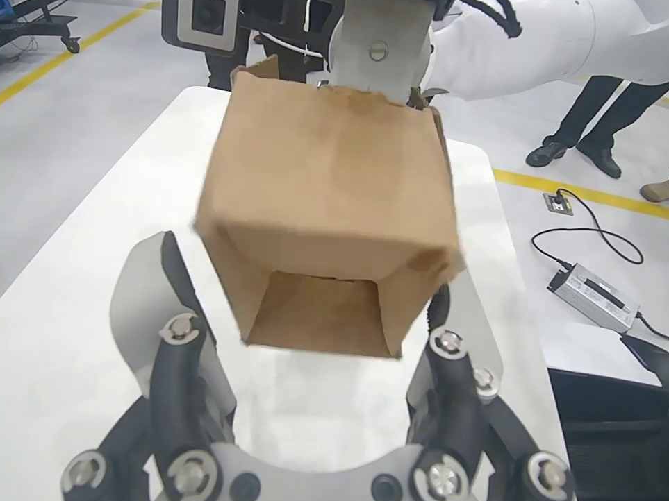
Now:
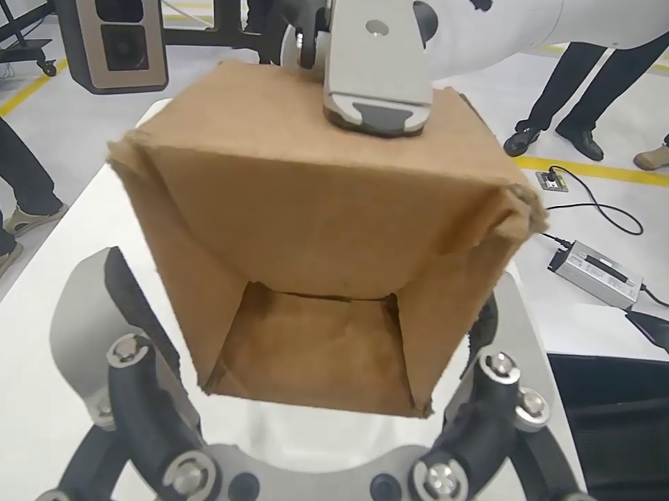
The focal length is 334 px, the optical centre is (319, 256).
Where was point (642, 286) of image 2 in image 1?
[637, 314]
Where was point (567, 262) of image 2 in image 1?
[567, 284]
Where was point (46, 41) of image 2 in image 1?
[71, 19]
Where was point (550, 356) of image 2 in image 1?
[549, 371]
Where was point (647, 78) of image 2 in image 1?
[658, 110]
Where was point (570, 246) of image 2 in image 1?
[570, 268]
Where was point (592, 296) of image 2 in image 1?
[588, 319]
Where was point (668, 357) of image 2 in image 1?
[658, 382]
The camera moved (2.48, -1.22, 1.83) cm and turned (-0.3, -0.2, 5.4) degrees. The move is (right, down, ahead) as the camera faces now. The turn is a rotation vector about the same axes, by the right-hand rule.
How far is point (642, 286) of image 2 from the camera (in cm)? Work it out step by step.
Same point in image 1: (637, 314)
Lens distortion: too large to triangulate
Depth by eye ≈ 110.3 cm
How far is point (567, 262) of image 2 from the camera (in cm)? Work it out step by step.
Same point in image 1: (567, 284)
Lens distortion: too large to triangulate
Depth by eye ≈ 111.5 cm
